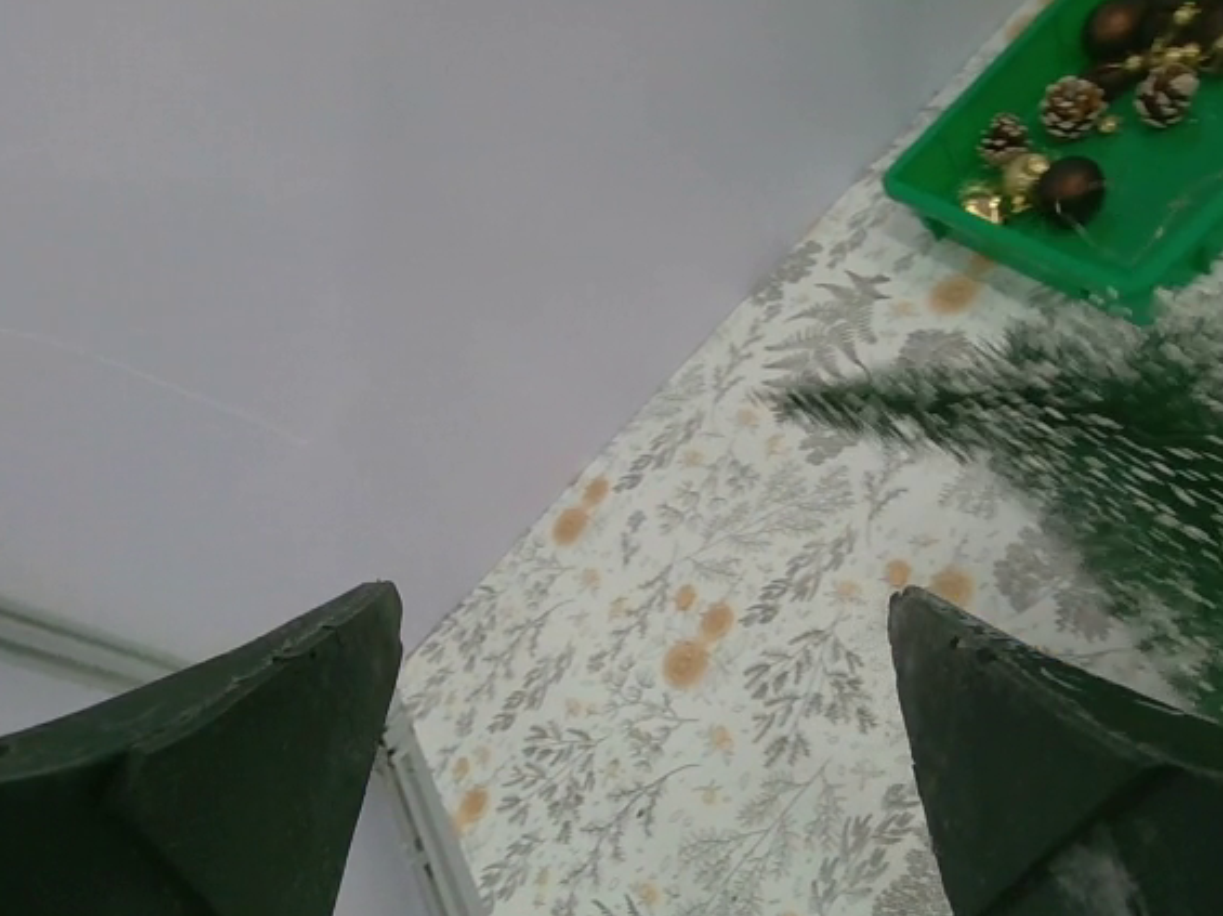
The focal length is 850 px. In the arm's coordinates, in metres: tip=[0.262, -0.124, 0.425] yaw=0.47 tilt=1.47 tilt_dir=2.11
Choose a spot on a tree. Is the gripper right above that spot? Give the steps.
Tree: at (1189, 468)
Where the gripper would land: (1080, 904)
Gap right in the image ≈ 0.097 m
Gap up in the image ≈ 0.074 m
Image right, in the arm's axes = (cos(yaw), sin(yaw)) = (cos(0.47), sin(0.47)) = (0.892, 0.453)
Image up, in the arm's axes = (-sin(yaw), cos(yaw)) = (-0.453, 0.892)
Move = gap right * image right + gap up * image up = 0.097 * (0.892, 0.453) + 0.074 * (-0.453, 0.892) = (0.053, 0.110) m
Target = tip + move = (0.262, -0.124) + (0.053, 0.110) = (0.315, -0.014) m
Length of the move = sqrt(0.053^2 + 0.110^2) = 0.122 m
Lined up (within 0.02 m)? 0.122 >= 0.02, so no
